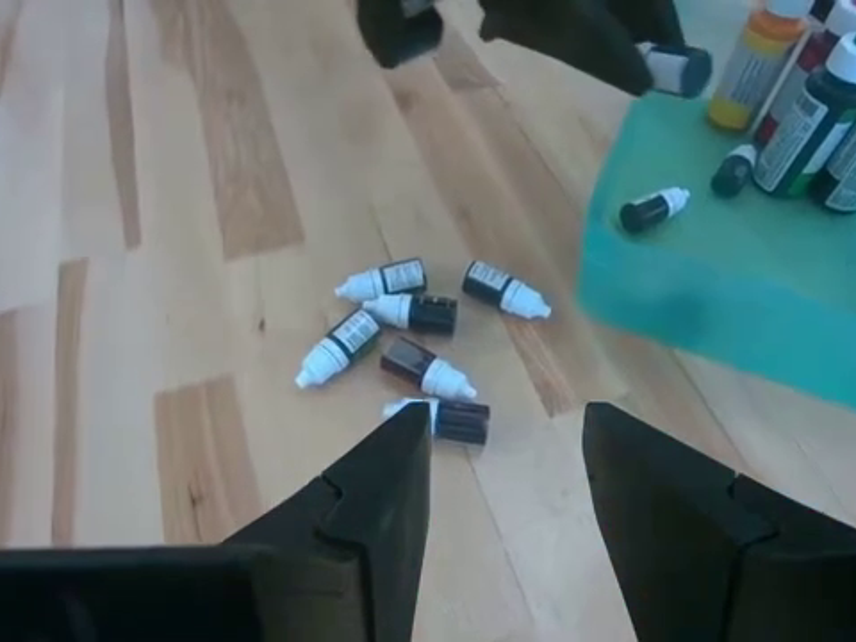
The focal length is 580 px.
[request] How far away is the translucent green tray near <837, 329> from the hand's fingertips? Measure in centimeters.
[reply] Approximately 20.8cm
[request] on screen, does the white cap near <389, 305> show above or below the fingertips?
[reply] Above
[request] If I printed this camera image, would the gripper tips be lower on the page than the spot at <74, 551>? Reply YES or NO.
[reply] NO
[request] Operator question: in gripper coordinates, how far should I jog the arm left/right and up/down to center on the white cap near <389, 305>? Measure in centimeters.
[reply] Left: 4.3cm, then down: 3.9cm
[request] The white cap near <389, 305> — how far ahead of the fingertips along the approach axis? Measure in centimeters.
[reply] Approximately 18.3cm
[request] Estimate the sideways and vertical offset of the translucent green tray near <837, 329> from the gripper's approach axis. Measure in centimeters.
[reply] Right: 15.5cm, then down: 3.3cm
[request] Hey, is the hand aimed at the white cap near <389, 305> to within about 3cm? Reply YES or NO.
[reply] NO
